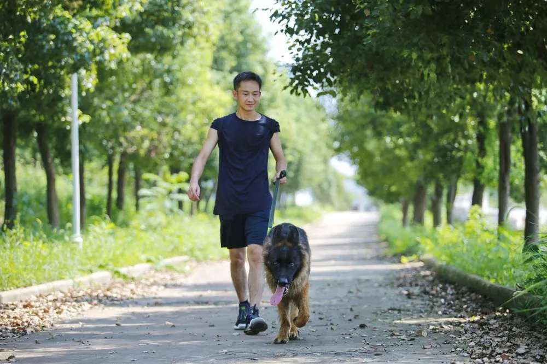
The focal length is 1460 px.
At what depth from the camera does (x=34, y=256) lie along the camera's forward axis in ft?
69.1

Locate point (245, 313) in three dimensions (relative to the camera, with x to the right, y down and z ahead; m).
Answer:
(-0.29, 1.34, 14.97)

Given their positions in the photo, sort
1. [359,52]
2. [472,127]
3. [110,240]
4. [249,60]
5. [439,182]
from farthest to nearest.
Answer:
[249,60]
[439,182]
[472,127]
[110,240]
[359,52]

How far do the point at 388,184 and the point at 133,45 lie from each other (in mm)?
40097

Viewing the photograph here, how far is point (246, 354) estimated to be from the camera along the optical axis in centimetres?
1190

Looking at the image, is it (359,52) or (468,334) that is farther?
(359,52)

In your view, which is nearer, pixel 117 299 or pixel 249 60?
pixel 117 299

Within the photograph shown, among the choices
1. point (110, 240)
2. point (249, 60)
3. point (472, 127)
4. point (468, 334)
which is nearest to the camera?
point (468, 334)

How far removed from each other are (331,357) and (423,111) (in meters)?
10.8

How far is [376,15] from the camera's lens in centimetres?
1561

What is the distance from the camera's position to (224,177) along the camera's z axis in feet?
47.2

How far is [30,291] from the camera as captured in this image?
19078 millimetres

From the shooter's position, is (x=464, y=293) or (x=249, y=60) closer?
(x=464, y=293)

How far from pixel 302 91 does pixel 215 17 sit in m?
26.8

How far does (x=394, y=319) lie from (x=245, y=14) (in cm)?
5223

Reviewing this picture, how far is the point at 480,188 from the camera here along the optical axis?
3787 cm

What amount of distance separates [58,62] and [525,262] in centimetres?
956

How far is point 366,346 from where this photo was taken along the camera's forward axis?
12.6m

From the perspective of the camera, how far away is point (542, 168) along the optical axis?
34594mm

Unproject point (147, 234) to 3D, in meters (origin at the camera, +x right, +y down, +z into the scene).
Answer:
(-3.19, 1.34, 37.19)

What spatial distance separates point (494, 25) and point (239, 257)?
3771mm

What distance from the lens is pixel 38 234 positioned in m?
24.7

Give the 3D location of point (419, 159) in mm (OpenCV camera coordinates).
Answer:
(4350, -661, 43687)
